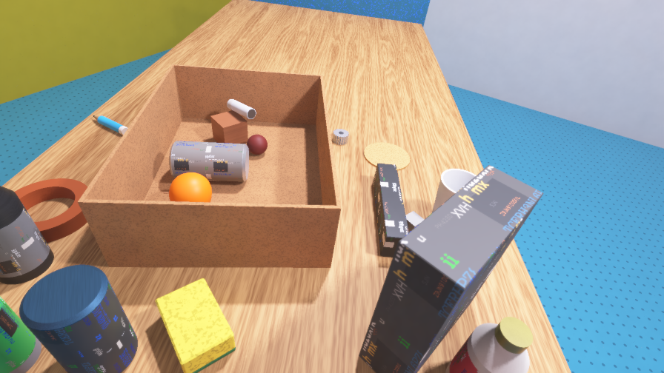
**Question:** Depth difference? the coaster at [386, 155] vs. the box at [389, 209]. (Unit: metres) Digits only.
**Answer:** 0.190

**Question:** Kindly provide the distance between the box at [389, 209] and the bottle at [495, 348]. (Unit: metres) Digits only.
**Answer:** 0.257

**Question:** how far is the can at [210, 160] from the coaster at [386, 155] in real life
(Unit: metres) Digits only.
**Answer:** 0.356

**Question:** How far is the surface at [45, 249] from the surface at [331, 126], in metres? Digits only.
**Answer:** 0.560

